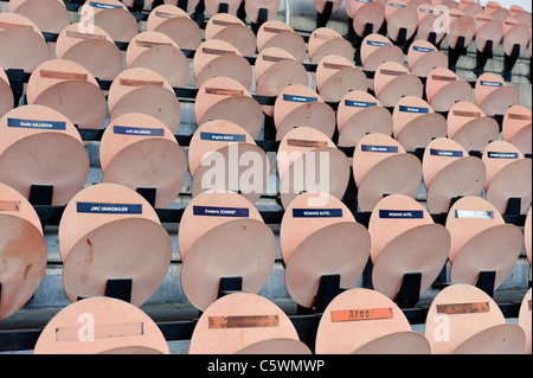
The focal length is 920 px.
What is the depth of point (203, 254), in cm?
359.8
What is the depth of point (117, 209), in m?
3.650
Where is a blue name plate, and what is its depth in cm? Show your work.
Position in the image: (109, 209)
Opposite edges: (76, 207), (141, 209)
Span in pixels = sqrt((141 - 76)**2 + (209 - 207)**2) = 65 px
Physical span ~ 25.7 cm
Depth = focal length * physical span / span in pixels = 920 * 25.7 / 65 = 363.8 cm
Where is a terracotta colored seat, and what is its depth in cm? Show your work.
Position in the image: (101, 330)
Opposite edges: (43, 330), (160, 331)
Span in pixels = sqrt((160 - 43)**2 + (331 - 330)**2) = 117 px
Physical span ~ 37.1 cm
Depth = focal length * physical span / span in pixels = 920 * 37.1 / 117 = 291.7 cm
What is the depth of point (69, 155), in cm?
406.6
